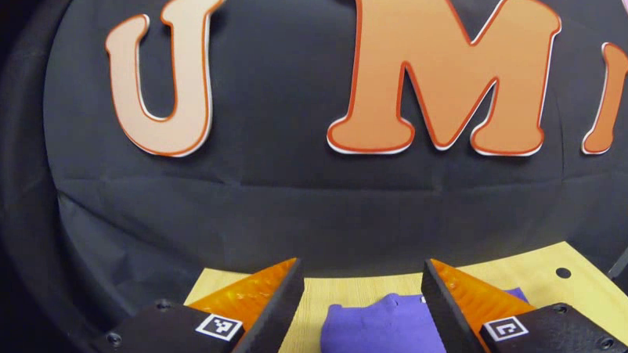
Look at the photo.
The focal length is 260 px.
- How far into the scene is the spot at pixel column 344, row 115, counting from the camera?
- 31.7 cm
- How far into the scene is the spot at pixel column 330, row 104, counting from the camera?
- 31.1 cm
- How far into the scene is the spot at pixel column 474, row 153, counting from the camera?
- 32.2 cm
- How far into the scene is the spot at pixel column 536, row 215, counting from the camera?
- 39.2 cm
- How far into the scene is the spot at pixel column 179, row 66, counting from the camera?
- 28.3 cm
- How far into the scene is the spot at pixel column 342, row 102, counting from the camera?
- 30.8 cm
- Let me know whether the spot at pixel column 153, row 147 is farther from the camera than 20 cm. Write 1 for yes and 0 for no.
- 1
